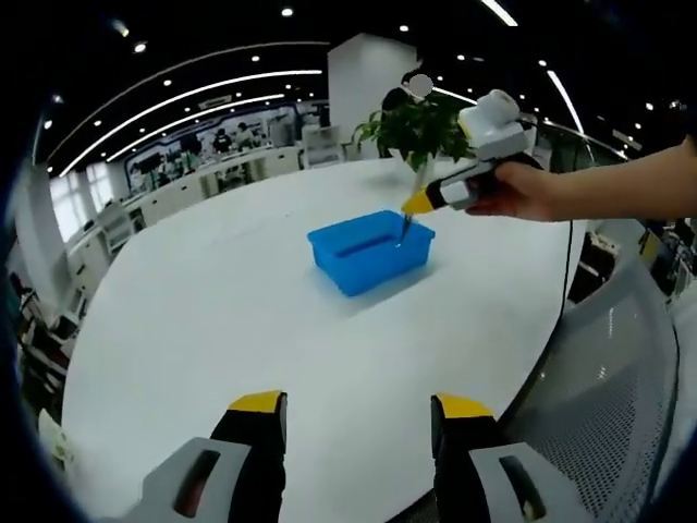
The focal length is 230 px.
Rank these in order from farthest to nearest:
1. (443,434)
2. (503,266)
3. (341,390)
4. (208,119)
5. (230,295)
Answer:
(208,119) > (503,266) > (230,295) > (341,390) > (443,434)

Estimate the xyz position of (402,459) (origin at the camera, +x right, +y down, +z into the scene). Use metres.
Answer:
(0.035, 0.151, 0.151)

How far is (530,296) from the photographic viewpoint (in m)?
0.297

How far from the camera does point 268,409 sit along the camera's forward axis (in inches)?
3.27

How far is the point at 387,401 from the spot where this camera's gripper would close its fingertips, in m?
0.101

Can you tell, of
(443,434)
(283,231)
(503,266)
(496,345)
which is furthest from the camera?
(283,231)

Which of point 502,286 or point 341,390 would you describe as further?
point 502,286

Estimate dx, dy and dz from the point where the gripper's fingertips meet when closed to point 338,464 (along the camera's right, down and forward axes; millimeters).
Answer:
(-23, 96, 33)

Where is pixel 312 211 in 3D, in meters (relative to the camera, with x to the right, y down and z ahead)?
(-0.127, -0.179, 0.559)

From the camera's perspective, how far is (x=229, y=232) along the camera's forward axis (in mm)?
499

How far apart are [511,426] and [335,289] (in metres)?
0.282

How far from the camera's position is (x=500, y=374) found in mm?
207

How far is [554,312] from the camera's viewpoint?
267mm

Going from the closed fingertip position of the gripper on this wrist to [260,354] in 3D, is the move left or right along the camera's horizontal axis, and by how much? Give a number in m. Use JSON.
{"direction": "left", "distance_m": 0.120}

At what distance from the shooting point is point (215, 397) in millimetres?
188

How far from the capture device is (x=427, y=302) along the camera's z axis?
299 millimetres

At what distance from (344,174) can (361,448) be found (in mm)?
934

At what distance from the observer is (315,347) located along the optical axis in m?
0.248

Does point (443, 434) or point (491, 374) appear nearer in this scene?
point (443, 434)

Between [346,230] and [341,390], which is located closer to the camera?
[341,390]

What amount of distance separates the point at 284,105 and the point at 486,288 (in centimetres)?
626.0

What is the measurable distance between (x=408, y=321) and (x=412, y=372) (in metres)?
0.069

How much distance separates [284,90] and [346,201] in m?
5.925

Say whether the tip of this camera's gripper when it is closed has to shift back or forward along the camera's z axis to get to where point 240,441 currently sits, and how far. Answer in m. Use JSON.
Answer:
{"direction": "back", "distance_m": 0.057}

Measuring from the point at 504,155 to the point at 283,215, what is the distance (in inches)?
20.28

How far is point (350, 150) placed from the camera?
2.640 m

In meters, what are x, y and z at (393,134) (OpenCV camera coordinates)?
(0.104, -0.477, 0.629)
